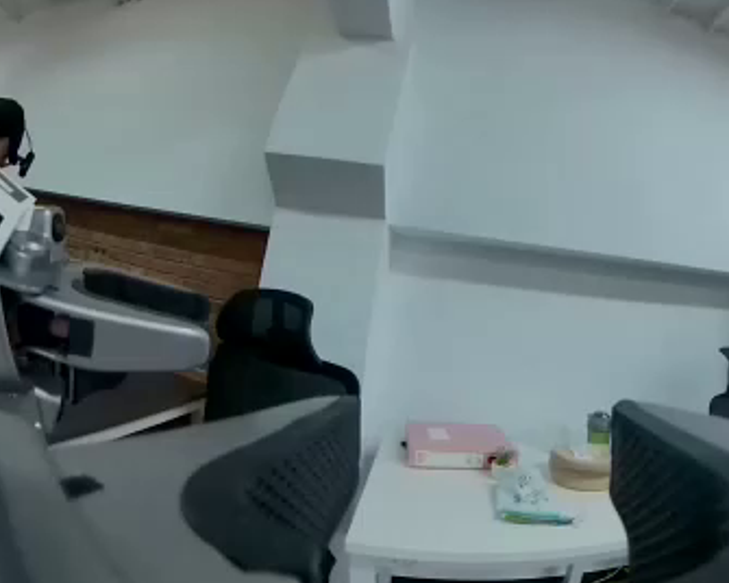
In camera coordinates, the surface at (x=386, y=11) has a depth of 87.5 centimetres.
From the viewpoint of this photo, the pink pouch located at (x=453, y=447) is 88.9 centimetres away.
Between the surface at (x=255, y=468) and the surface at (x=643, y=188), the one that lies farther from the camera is the surface at (x=643, y=188).
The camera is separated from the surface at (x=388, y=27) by 93.7 centimetres.
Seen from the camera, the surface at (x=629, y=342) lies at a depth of 103.5 centimetres.
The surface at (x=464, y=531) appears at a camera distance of 58.0 centimetres.
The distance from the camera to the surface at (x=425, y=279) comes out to 123.0 centimetres.
